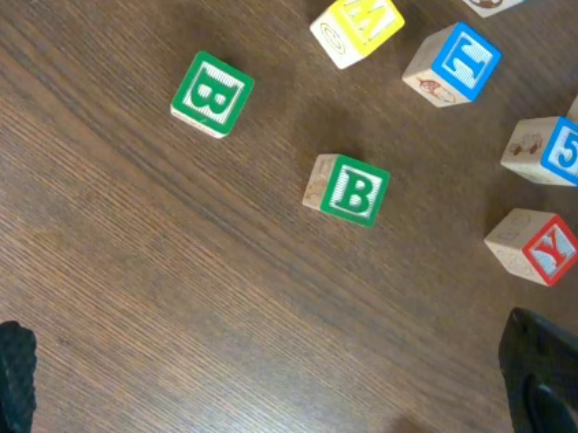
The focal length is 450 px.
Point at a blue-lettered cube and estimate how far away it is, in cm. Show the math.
Position in the image: (552, 147)
Opposite edges: (536, 183), (566, 120)
Apparent span = sqrt((566 - 536)**2 + (183 - 120)**2) = 70 px
Real span ~ 3.9 cm
Distance = focal length * real span / apparent span = 450 * 3.9 / 70 = 25.1 cm
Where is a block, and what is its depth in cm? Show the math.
Position in the image: (360, 21)
Opposite edges: (338, 0), (376, 46)
Apparent span = sqrt((376 - 338)**2 + (46 - 0)**2) = 60 px
Real span ~ 2.9 cm
Distance = focal length * real span / apparent span = 450 * 2.9 / 60 = 21.8 cm
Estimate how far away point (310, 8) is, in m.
0.243
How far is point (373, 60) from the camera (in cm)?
25.1
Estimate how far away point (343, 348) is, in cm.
25.7
